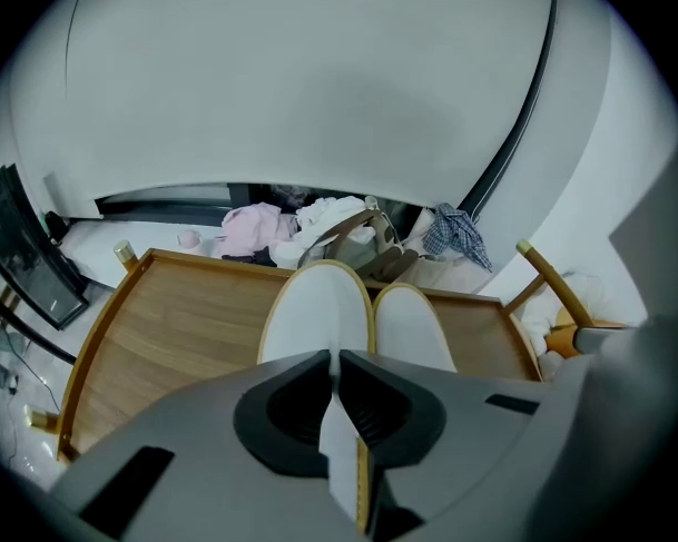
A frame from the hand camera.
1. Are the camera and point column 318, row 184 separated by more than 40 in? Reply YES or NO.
NO
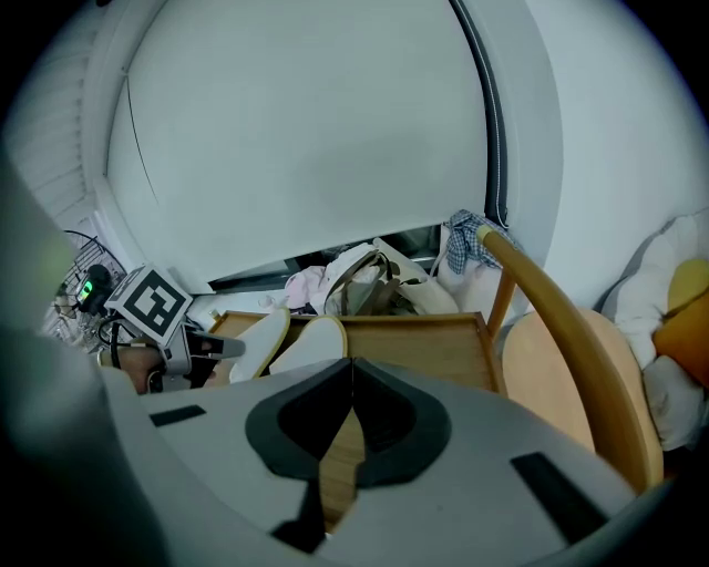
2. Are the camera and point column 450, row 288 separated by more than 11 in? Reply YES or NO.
YES
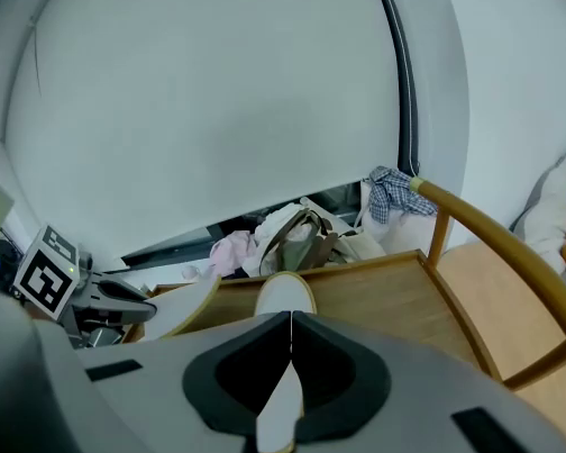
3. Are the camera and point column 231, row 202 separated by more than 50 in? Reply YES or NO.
NO
